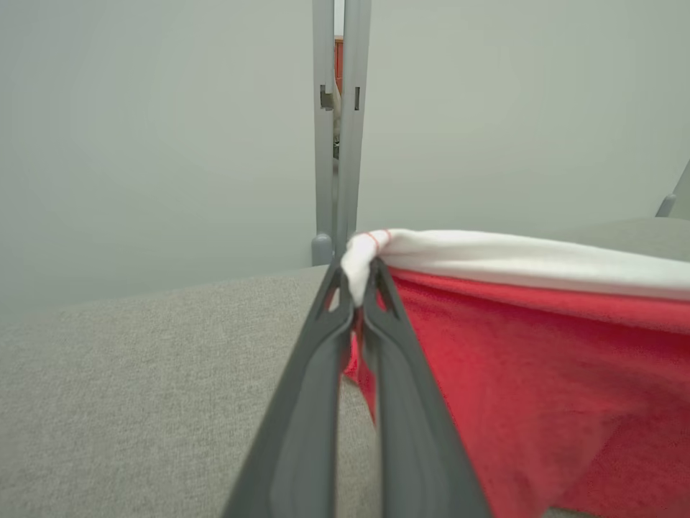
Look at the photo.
<question>Say the depth of the spot at pixel (91, 96). Answer in meters.</question>
<answer>about 0.44 m</answer>
<question>How far is the spot at pixel (198, 282) from where the picture was taken (meters)?</question>
<answer>about 0.63 m</answer>
<question>please estimate depth for the spot at pixel (241, 101)
Answer in meters.</question>
<answer>about 0.50 m</answer>
<question>Which is further off, the spot at pixel (158, 274) or the spot at pixel (65, 180)?</question>
<answer>the spot at pixel (158, 274)</answer>
